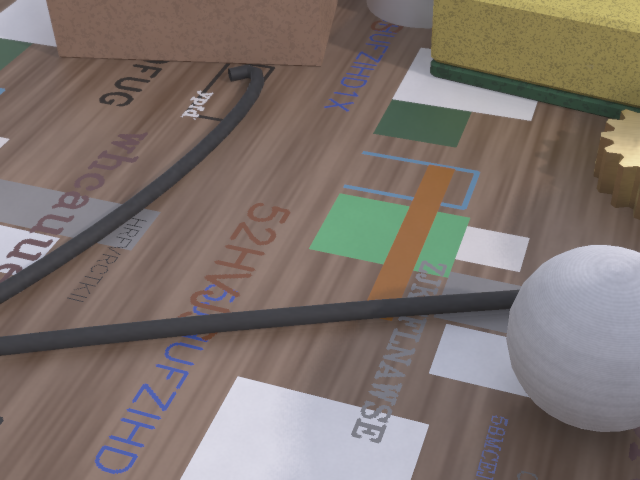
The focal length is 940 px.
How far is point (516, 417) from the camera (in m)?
0.228
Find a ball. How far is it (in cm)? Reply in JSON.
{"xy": [581, 337], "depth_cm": 19.9}
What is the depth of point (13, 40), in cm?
38.7
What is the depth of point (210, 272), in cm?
27.2
